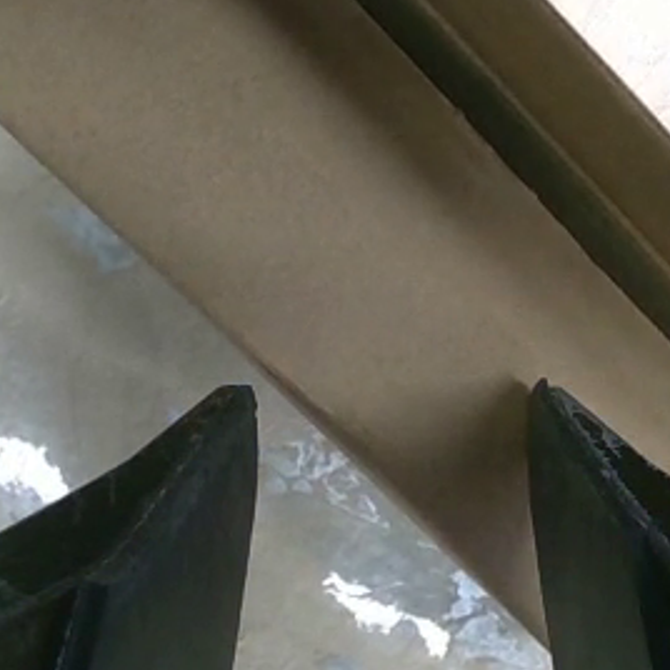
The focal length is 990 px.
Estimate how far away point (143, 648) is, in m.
0.084
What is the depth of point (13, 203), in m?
0.217
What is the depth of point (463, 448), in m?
0.150
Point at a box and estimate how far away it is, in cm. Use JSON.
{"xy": [281, 63], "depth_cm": 14.1}
